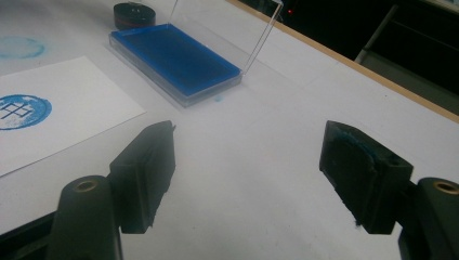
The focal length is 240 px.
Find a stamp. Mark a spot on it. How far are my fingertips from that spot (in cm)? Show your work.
Where the fingertips would meet: at (247, 143), depth ≈ 11.2 cm
Stamp: at (133, 16), depth ≈ 29.4 cm
Forward = object depth − fingertip depth = 29.4 − 11.2 = 18.2 cm
Right of the fingertips ≈ -12.9 cm
Down from the fingertips ≈ -14.9 cm
Straight-line distance = √(forward² + right² + down²) = √(18.2² + (-12.9)² + (-14.9)²) = 26.8 cm
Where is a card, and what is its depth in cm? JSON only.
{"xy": [66, 108], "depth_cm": 19.2}
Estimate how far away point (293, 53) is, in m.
0.384
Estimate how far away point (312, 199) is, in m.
0.185
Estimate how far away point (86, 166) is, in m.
0.160
